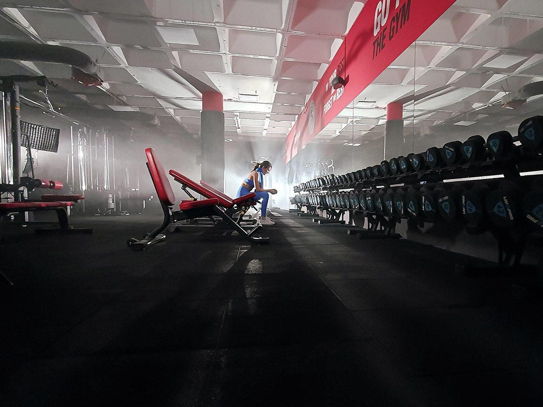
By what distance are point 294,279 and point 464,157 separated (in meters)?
1.42

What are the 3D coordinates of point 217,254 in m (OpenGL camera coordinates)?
(-0.44, -0.43, -2.30)

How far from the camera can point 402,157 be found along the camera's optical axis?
2.44 meters

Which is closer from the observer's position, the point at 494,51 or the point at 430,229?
the point at 430,229

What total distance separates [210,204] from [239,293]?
1.26m

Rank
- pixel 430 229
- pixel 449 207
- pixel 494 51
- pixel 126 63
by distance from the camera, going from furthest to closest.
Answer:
pixel 126 63 > pixel 494 51 > pixel 430 229 > pixel 449 207

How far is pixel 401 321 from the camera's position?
1.00 meters

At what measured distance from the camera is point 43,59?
13.2 ft

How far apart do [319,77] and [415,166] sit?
3677 mm

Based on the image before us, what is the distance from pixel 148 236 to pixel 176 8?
2961 millimetres

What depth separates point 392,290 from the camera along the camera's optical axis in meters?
1.34

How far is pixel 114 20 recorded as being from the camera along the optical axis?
12.9 ft

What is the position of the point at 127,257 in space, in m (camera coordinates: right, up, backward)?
(-1.13, -0.43, -2.23)

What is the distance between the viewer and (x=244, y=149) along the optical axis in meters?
12.5

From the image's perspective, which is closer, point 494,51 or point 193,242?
point 193,242

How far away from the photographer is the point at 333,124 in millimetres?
6821

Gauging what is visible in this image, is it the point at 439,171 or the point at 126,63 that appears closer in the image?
the point at 439,171

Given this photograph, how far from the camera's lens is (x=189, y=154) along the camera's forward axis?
37.9 feet

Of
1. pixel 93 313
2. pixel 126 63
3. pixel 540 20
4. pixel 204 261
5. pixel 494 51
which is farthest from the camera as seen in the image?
pixel 126 63

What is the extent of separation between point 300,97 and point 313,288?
232 inches

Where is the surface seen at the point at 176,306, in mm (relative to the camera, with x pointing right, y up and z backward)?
(-409, -453, -1207)

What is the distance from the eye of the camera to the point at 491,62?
4.10 m

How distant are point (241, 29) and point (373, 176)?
281cm
